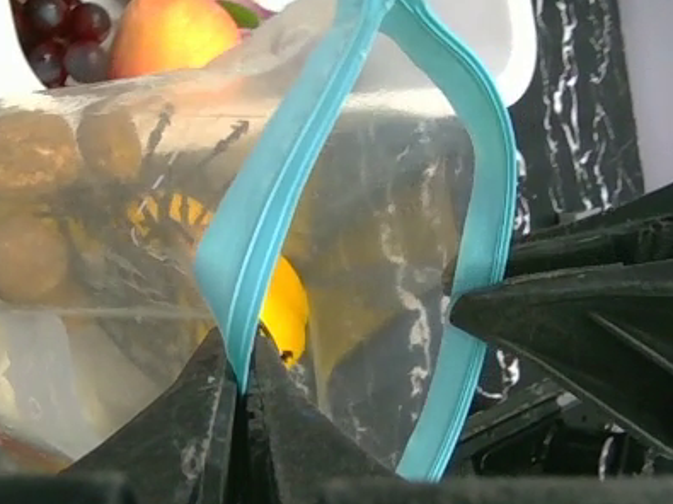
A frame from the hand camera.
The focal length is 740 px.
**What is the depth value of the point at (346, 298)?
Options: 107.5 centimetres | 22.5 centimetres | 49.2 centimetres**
22.5 centimetres

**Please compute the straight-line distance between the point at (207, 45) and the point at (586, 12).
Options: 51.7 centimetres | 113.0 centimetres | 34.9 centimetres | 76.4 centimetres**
51.7 centimetres

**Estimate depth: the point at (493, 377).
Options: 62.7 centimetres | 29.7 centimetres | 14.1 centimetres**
62.7 centimetres

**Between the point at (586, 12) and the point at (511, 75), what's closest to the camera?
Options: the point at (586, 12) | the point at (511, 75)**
the point at (511, 75)

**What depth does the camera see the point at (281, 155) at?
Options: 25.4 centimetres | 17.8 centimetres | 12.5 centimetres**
12.5 centimetres

